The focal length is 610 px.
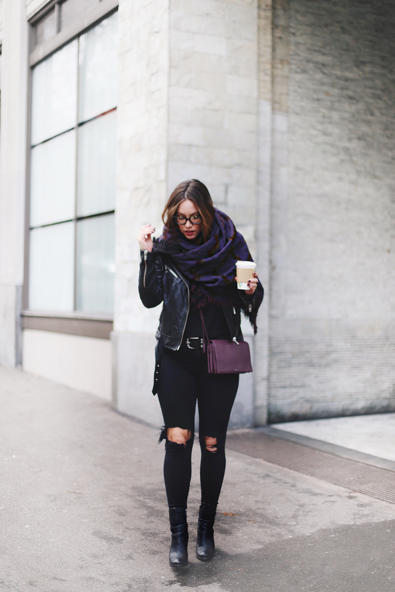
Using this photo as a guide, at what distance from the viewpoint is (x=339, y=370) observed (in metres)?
7.14

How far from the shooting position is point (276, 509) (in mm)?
4062

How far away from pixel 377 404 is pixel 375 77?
396 centimetres

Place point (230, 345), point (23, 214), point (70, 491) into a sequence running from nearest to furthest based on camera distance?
point (230, 345) < point (70, 491) < point (23, 214)

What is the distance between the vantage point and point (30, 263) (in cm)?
1060

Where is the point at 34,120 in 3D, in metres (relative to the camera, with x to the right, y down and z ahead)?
(-2.78, -3.00, 10.44)

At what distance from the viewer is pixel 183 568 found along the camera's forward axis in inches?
121

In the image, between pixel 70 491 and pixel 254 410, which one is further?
pixel 254 410

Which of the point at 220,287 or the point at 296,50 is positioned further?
the point at 296,50

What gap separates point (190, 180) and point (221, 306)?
0.69 meters

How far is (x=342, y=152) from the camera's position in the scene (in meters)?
7.20

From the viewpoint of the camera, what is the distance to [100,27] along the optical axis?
27.1ft

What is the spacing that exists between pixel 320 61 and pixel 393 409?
4236mm

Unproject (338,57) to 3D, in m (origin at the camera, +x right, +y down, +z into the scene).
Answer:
(1.65, -2.80, 7.17)

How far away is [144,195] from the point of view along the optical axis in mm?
6590

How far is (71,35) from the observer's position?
8953mm

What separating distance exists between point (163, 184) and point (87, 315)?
9.15 feet

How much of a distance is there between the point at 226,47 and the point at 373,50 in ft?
7.00

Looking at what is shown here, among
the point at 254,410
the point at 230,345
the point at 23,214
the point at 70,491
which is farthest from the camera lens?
the point at 23,214

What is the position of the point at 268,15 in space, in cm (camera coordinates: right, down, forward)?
(76, -302, 659)

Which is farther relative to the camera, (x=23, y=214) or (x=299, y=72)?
(x=23, y=214)

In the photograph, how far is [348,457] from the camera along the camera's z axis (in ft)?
17.5

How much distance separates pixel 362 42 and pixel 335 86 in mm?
708
